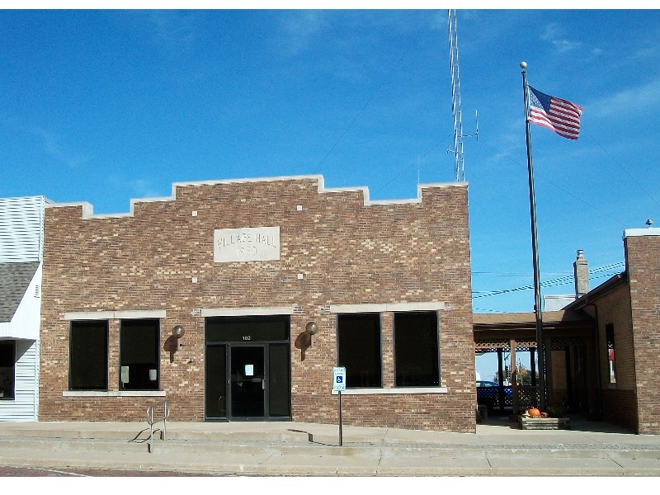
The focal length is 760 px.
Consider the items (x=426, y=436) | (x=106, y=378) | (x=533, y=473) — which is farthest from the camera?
(x=106, y=378)

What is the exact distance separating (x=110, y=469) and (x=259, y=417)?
5.99 metres

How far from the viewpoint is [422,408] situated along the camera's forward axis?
2041 centimetres

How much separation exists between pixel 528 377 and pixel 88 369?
61.0 metres

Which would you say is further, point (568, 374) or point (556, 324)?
point (568, 374)

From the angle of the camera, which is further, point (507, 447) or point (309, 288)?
point (309, 288)

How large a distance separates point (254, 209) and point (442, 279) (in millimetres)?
5650

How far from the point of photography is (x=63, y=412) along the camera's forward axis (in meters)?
22.0

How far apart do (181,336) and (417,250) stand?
7.02 metres

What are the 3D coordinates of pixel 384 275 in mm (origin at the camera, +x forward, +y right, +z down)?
(21016, 1509, 783)

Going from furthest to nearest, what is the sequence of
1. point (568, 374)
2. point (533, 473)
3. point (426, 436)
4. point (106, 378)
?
point (568, 374) > point (106, 378) > point (426, 436) > point (533, 473)

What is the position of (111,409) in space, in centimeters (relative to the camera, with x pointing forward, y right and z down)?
(2180, -622, 462)

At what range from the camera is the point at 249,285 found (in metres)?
21.5

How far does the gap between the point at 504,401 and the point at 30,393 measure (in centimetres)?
1713

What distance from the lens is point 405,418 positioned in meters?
20.4

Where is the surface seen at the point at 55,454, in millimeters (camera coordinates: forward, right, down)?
(17328, -6221, 4705)

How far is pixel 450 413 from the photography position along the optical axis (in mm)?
20312

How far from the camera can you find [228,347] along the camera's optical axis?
21.5m

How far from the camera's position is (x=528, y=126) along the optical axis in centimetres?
2334

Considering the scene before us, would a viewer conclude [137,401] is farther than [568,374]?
No

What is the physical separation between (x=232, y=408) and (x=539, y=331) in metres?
9.26

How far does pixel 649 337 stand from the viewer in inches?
781

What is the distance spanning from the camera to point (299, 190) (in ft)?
71.1
